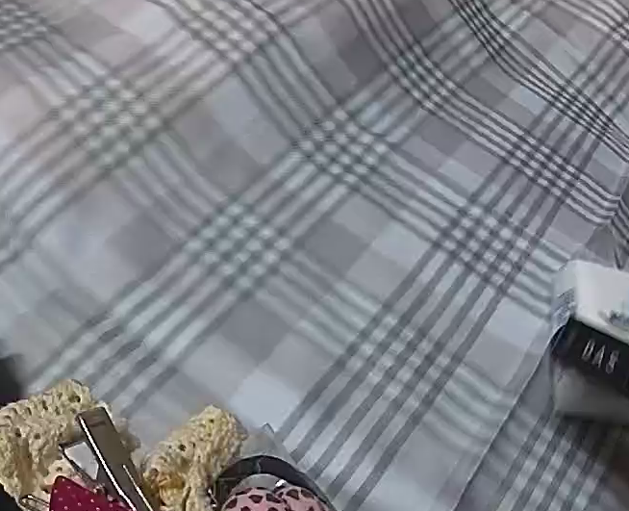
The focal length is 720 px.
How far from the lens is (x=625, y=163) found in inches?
19.36

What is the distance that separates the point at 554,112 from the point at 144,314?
0.337m

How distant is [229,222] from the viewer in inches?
14.20

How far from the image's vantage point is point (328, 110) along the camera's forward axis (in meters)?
0.422

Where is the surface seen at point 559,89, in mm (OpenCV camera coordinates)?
(189, -133, 527)

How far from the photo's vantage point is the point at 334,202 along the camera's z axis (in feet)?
1.262

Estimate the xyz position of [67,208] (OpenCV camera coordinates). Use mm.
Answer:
(-118, -25, 333)

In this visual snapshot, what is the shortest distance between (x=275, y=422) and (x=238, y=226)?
109 millimetres

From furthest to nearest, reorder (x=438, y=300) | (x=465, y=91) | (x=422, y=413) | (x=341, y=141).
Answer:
1. (x=465, y=91)
2. (x=341, y=141)
3. (x=438, y=300)
4. (x=422, y=413)

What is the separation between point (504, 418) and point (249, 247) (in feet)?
0.484

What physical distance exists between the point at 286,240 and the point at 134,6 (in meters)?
0.171

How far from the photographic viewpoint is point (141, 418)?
0.933 ft

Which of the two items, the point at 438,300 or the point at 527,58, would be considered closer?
the point at 438,300

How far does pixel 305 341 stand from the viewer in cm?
32.5

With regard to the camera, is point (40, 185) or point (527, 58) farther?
point (527, 58)

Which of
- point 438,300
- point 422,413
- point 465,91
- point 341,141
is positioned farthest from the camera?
point 465,91

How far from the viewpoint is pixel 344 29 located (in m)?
0.441

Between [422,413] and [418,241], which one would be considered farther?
[418,241]

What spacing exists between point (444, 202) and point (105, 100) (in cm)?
19.3

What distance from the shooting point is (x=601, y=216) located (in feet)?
1.430

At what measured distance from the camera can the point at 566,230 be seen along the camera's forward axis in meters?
0.417

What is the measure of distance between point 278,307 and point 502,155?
198 millimetres

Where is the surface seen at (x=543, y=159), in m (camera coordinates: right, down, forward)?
(0.151, -0.066, 0.457)
